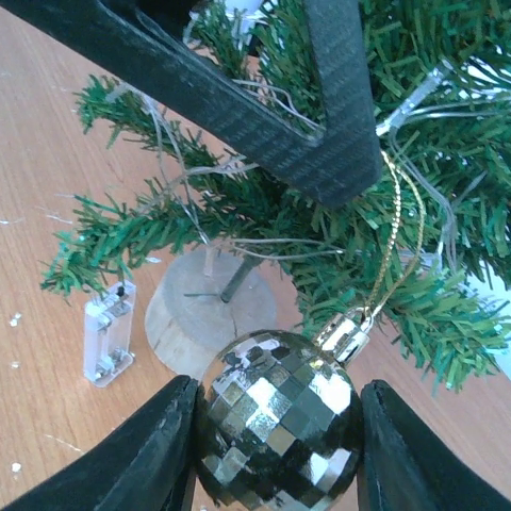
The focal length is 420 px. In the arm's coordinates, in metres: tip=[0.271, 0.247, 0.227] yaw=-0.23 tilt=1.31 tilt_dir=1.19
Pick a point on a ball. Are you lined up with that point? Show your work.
Ball: at (278, 441)
Spot straight below the gripper: (282, 395)
Gap right in the image ≈ -0.007 m
Gap up in the image ≈ -0.015 m
Image right, in the arm's axes = (cos(yaw), sin(yaw)) = (cos(-0.23), sin(-0.23)) = (0.974, -0.228)
Image up, in the arm's axes = (-sin(yaw), cos(yaw)) = (0.228, 0.974)
Move = gap right × image right + gap up × image up = -0.007 × (0.974, -0.228) + (-0.015) × (0.228, 0.974) = (-0.010, -0.013) m
New position = tip + move = (0.271, 0.247) + (-0.010, -0.013) = (0.261, 0.234) m
Distance to move = √((-0.010)² + (-0.013)²) = 0.016 m
Lined up (within 0.02 m)? 0.016 < 0.02, so yes
